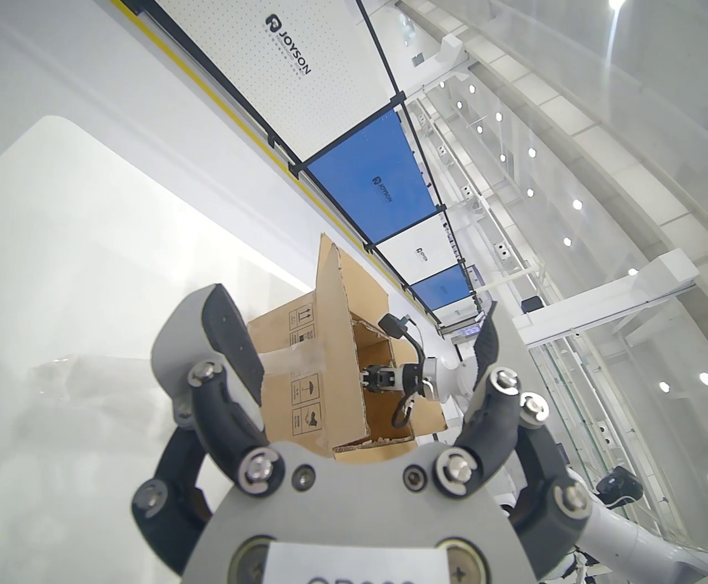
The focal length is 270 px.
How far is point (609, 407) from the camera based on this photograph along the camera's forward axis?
17.925 ft

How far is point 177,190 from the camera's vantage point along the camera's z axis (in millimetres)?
1248

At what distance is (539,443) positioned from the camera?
2.98 inches

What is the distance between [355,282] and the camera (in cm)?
55.6

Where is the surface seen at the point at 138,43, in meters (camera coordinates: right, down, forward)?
(-1.247, -1.390, 1.327)

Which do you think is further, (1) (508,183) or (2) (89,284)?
(1) (508,183)

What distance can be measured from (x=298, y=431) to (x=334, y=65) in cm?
238.4

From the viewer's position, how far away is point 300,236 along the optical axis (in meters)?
2.168

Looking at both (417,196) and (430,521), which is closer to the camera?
(430,521)

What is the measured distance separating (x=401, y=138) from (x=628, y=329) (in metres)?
6.648

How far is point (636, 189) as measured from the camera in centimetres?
402.8

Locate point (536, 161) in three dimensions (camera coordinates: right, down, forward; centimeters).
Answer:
(379.9, -283.3, 555.6)

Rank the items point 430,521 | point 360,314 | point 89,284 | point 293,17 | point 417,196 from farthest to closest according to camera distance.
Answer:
point 417,196 → point 293,17 → point 360,314 → point 89,284 → point 430,521

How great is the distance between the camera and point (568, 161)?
16.658 ft

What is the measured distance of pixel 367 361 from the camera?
64.0cm

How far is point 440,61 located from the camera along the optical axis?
544.9 cm

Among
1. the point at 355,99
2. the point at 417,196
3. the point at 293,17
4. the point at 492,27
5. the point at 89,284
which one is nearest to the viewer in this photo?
the point at 89,284

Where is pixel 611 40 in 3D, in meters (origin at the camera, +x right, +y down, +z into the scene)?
(3.590, -3.620, 3.198)

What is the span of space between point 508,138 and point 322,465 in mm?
7587

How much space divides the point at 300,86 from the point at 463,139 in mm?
5749

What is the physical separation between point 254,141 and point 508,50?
602.4 centimetres

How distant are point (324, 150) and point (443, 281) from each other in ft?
10.064

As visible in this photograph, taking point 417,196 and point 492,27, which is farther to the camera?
point 492,27
